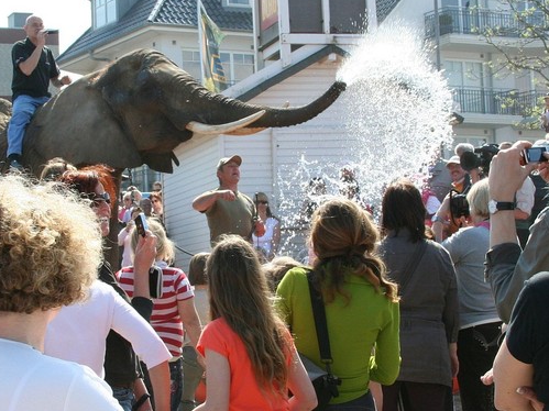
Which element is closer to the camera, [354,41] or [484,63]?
[354,41]

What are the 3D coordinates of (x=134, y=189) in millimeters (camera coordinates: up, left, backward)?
(245, 2142, -16175)

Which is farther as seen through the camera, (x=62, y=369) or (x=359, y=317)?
(x=359, y=317)

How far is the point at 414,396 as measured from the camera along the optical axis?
673cm

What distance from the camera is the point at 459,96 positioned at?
4448cm

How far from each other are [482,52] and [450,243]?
39.1m

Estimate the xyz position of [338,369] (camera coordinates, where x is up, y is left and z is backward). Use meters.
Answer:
(-0.77, -0.30, -4.95)

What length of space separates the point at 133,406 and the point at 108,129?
5140 mm

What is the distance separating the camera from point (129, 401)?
5.02 m

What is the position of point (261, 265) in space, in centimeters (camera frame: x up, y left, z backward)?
(-27, 6, -469)

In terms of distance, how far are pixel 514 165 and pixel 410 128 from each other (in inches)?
693

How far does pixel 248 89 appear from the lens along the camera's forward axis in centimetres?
2088

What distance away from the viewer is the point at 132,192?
15692 mm

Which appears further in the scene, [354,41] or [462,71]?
[462,71]

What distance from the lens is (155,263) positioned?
6741 mm

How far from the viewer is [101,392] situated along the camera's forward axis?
2389 mm

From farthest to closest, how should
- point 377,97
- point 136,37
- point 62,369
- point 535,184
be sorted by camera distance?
point 136,37 > point 377,97 > point 535,184 > point 62,369

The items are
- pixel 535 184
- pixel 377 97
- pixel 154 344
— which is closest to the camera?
pixel 154 344

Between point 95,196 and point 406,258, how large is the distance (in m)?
2.12

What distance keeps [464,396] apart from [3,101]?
582 centimetres

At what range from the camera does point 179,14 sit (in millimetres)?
41290

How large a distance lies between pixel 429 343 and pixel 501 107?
1546 inches

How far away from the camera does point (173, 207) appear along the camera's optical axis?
2394 cm
